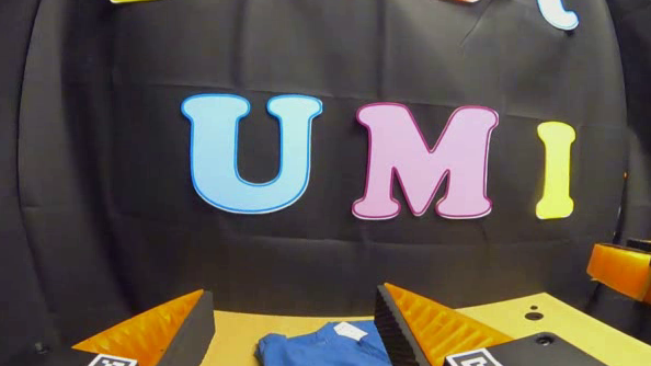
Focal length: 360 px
Please determine whether point <556, 90> is closer to the camera than point <109, 170>. Format: JSON
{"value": false}

Can you tell how far point <262, 146> is from the camera? Measure in m. Format: JSON
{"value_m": 0.757}

I need to know which of point <94, 231> and point <541, 238> is farther from the camera. Format: JSON
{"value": "point <541, 238>"}

How far back from the lens is point <190, 267>? Measure in m. Format: JSON
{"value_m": 0.752}

How far from the camera would you say point <181, 231> is? Measure in m. Format: JSON
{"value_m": 0.739}

